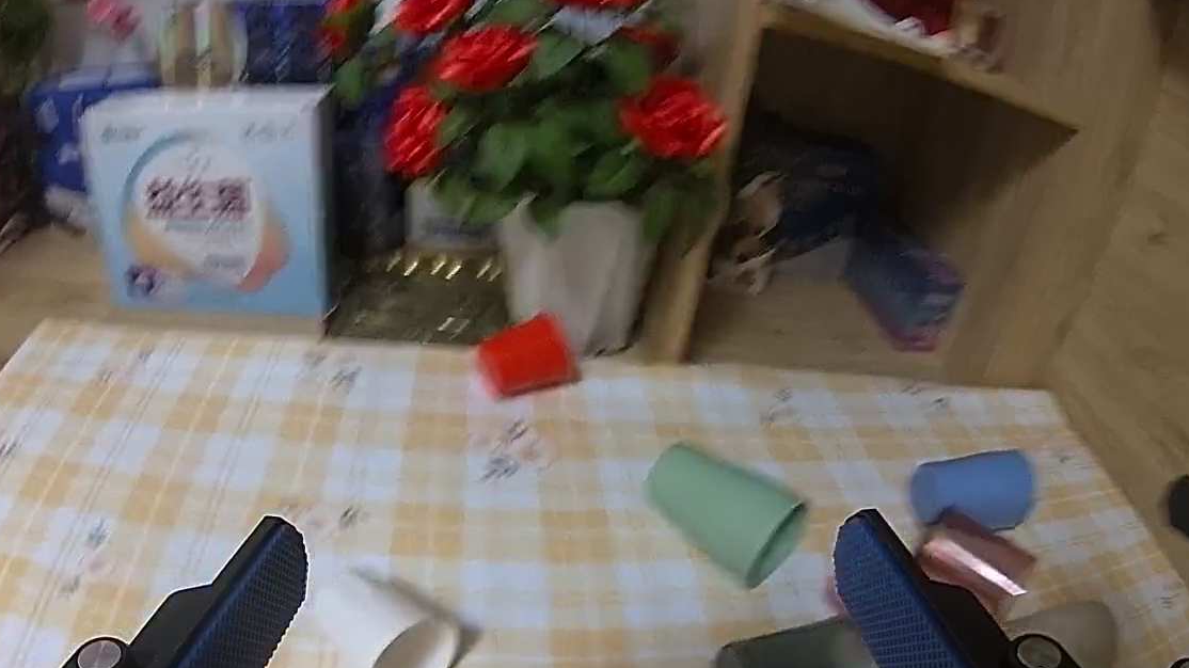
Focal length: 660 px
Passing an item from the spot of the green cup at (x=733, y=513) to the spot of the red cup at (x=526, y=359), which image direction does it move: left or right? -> left
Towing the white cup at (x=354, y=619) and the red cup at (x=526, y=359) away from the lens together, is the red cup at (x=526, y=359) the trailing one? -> no
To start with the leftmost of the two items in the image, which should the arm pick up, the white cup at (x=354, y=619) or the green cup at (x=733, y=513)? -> the white cup
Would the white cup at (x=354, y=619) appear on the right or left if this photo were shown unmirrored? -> left
